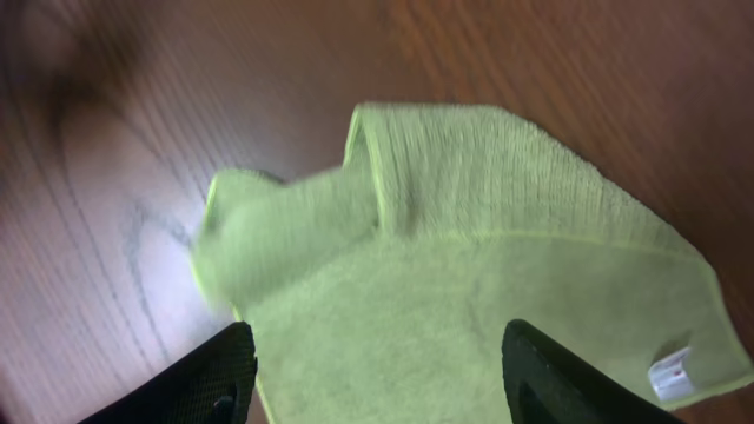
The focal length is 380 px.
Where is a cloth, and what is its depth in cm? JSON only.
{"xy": [473, 259], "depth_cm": 25.5}
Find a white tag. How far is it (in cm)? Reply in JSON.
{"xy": [669, 377], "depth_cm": 24.4}
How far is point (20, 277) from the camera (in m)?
0.278
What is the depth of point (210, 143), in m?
0.270
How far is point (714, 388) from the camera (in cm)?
24.2
